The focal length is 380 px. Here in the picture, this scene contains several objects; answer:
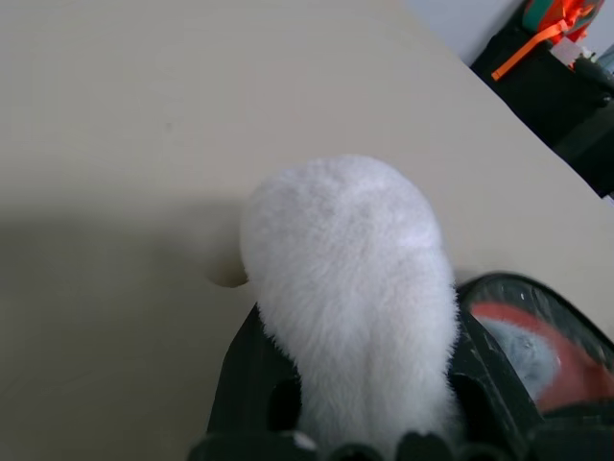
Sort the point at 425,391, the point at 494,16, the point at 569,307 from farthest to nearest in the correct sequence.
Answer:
the point at 494,16 → the point at 569,307 → the point at 425,391

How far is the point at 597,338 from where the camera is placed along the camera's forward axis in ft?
0.688

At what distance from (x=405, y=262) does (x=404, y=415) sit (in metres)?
0.024

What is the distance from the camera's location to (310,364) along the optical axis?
0.198 feet

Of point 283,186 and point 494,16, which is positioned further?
point 494,16

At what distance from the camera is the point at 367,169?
0.253ft

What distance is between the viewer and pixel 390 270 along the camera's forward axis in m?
0.063

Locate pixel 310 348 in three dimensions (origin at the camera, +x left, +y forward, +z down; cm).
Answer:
(0.0, 6.1, 1.9)

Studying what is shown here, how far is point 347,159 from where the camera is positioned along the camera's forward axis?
0.259 ft

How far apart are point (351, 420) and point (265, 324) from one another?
0.069ft

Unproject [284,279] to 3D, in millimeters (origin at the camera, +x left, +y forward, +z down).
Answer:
(4, 65, 8)

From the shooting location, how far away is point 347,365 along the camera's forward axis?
2.31 inches

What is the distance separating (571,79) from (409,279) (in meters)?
1.178

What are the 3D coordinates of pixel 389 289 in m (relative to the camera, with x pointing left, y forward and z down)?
(-0.013, 0.062, 0.009)

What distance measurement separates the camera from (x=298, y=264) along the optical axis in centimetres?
6.5

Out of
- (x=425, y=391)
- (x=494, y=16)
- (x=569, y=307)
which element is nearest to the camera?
(x=425, y=391)

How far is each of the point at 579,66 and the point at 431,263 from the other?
1.187 m

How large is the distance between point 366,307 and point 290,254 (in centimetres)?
1.6

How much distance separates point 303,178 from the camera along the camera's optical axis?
0.075 meters

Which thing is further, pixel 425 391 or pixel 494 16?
pixel 494 16

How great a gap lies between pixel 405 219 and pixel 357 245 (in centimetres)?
1.2

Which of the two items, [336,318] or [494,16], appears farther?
[494,16]

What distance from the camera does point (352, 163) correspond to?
0.078 metres
